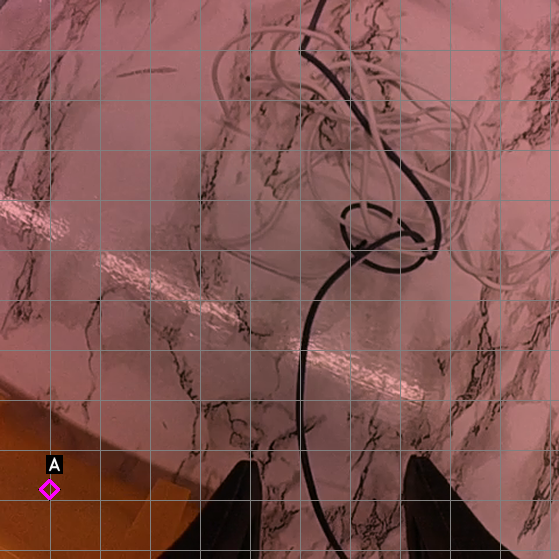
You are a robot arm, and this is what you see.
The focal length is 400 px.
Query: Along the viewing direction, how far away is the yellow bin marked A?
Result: 0.104 m
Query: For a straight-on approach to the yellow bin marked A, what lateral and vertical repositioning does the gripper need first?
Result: 0.101 m to the left; 0.027 m down
